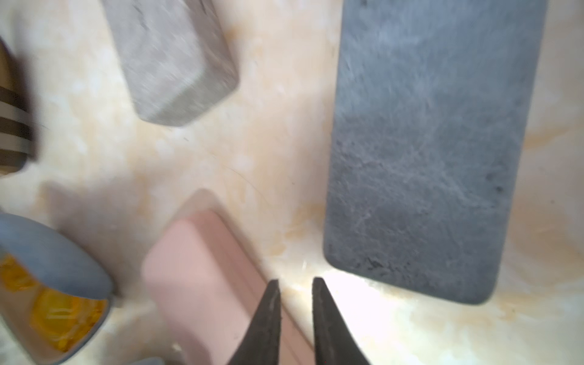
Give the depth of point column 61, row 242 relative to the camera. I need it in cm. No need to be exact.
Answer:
20 centimeters
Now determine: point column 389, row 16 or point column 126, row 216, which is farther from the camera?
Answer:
point column 126, row 216
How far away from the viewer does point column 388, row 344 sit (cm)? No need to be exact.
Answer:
12 centimeters
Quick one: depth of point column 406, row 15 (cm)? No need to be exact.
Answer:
8 centimeters
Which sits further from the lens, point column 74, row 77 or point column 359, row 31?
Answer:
point column 74, row 77
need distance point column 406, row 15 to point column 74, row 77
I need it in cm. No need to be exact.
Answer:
32 centimeters
